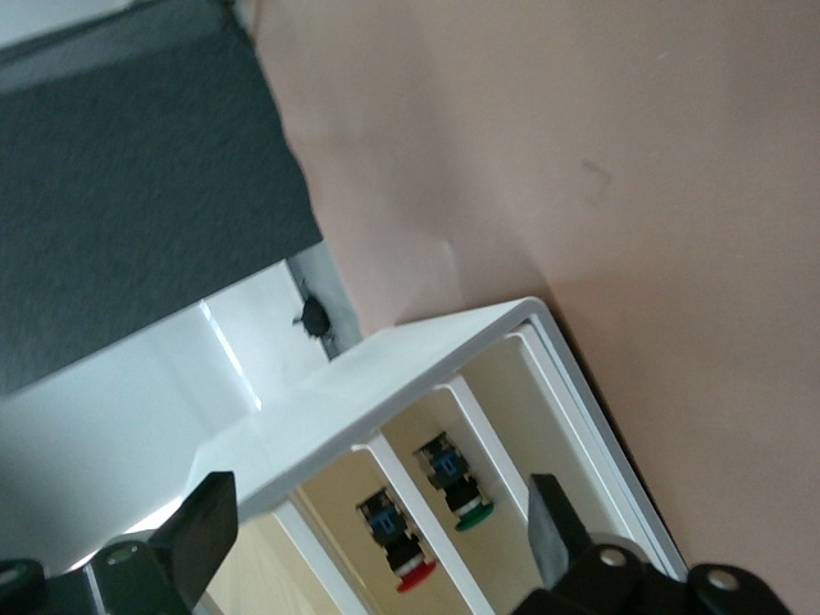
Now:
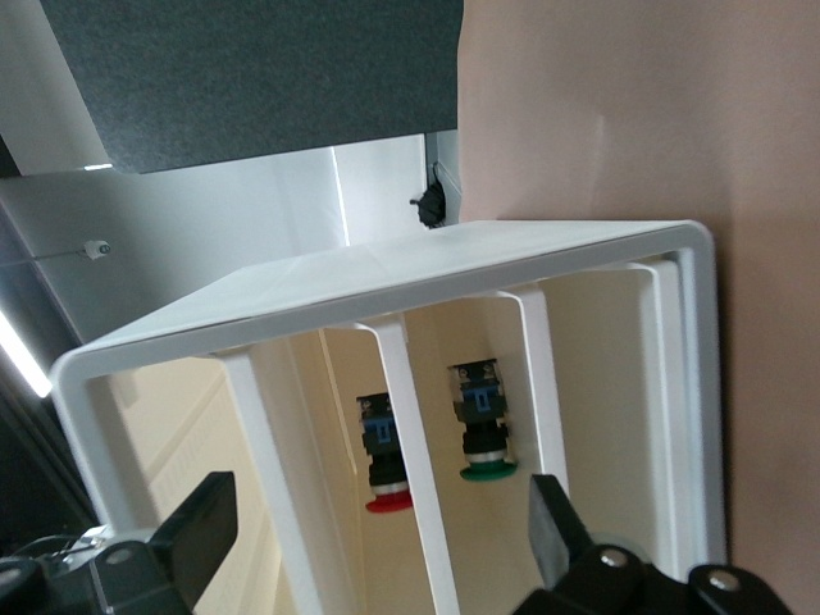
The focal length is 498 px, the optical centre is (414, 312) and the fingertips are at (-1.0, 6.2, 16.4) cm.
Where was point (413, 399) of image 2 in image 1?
[410, 482]
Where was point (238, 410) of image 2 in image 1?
[295, 544]
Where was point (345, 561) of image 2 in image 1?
out of view
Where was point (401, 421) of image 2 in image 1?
[408, 501]
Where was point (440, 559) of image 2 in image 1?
[478, 599]
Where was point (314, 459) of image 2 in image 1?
[348, 566]
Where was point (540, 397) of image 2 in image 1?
[488, 444]
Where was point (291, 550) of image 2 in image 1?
out of view
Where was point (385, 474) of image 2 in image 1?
[401, 556]
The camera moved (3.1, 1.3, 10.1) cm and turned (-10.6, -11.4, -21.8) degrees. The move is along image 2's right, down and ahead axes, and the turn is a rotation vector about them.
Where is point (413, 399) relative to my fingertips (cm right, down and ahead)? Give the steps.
In image 1: (410, 482)
Lens distortion: small
Without the rotation = (410, 482) rotated by (10.6, 11.4, 21.8) degrees = (462, 392)
Parallax in x = 462 - 413 = 49 px
Pixels from centre = 462 - 414 = 48 px
Depth = (focal length * move right - pixels from centre * move ahead) / parallax = (498 * 3.1 - 48 * 10.1) / 49 = (1543.8 - 484.8) / 49 = 1059 / 49 = 21.6 cm
Right of the camera = (x - centre x) * depth / focal length = (413 - 414) * 21.6 / 498 = 0.0 cm
Down from the camera = (y - centre y) * depth / focal length = (399 - 312) * 21.6 / 498 = 3.8 cm
From the fingertips = (right, down, depth) - fingertips = (0.0, 3.8, 21.6) - (-1.0, 6.2, 16.4) = (1.0, -2.4, 5.2) cm
Between the fingers? no
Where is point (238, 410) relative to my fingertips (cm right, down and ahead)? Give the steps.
In image 1: (295, 544)
Lens distortion: small
Without the rotation = (295, 544) rotated by (10.6, 11.4, 21.8) degrees = (345, 399)
Parallax in x = 345 - 238 = 107 px
Pixels from centre = 345 - 414 = -69 px
Depth = (focal length * move right - pixels from centre * move ahead) / parallax = (498 * 3.1 - (-69) * 10.1) / 107 = (1543.8 - (-696.9)) / 107 = 2240.7 / 107 = 20.9 cm
Right of the camera = (x - centre x) * depth / focal length = (238 - 414) * 20.9 / 498 = -7.4 cm
Down from the camera = (y - centre y) * depth / focal length = (410 - 312) * 20.9 / 498 = 4.1 cm
From the fingertips = (right, down, depth) - fingertips = (-7.4, 4.1, 20.9) - (-1.0, 6.2, 16.4) = (-6.4, -2.1, 4.5) cm
Between the fingers? no
